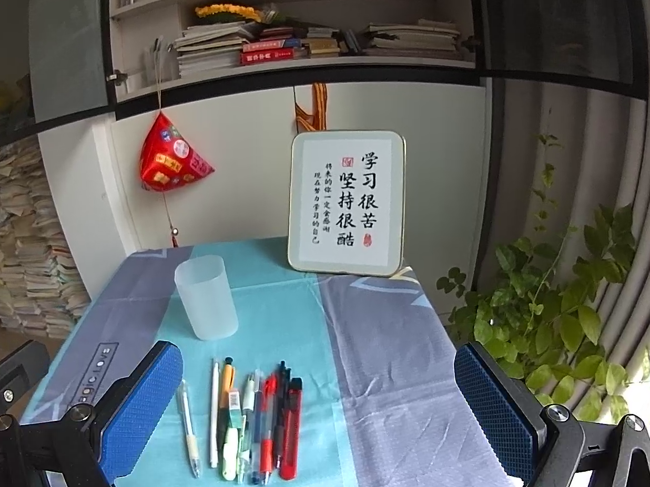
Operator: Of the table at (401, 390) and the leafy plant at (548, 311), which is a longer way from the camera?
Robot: The leafy plant is more distant.
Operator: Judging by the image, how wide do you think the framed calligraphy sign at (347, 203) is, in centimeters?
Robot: Somewhere near 19.4 centimeters.
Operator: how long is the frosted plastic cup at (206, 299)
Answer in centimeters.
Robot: I'd guess 11.8 centimeters.
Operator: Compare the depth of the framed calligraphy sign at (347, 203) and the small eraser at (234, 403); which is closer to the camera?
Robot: Should be the small eraser.
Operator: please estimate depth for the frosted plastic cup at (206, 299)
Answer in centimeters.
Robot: Around 38.6 centimeters.
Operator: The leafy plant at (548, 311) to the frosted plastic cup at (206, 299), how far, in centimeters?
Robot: Best guess: 60.7 centimeters.
